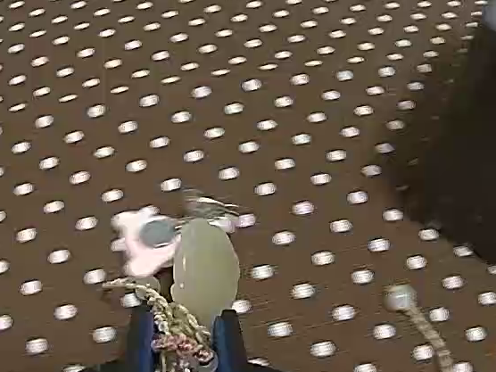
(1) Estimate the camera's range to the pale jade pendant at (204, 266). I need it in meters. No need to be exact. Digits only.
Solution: 0.13
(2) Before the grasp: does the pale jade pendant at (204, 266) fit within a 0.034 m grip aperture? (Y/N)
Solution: Y
